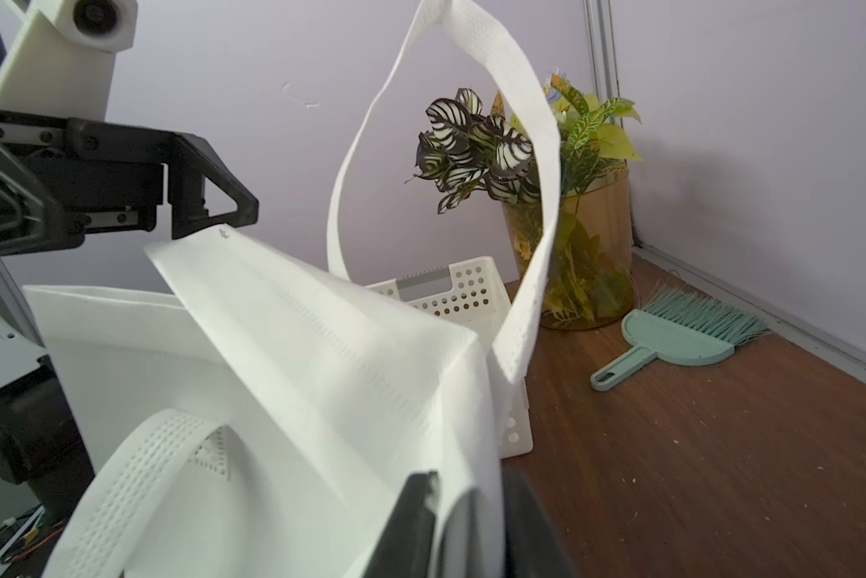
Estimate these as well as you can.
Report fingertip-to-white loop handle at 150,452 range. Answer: Roughly 5 in.
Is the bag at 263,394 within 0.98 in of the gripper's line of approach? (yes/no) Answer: No.
